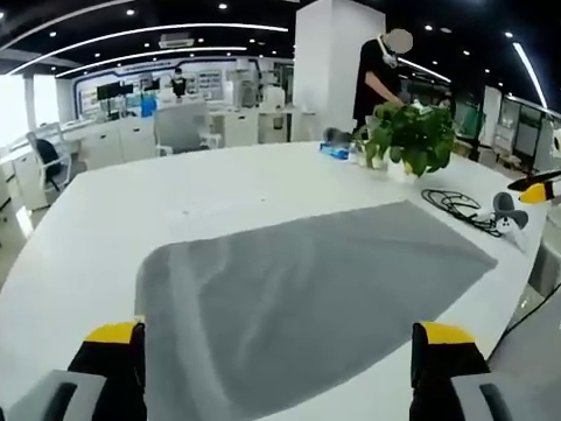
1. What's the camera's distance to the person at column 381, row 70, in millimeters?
Around 1491 millimeters.
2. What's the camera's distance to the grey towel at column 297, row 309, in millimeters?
Around 322 millimeters.
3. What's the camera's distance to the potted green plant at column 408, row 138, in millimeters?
Around 700 millimeters.
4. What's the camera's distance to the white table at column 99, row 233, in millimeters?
Around 458 millimeters.
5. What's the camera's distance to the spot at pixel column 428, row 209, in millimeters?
Around 632 millimeters.
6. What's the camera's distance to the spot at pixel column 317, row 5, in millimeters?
Around 2774 millimeters.
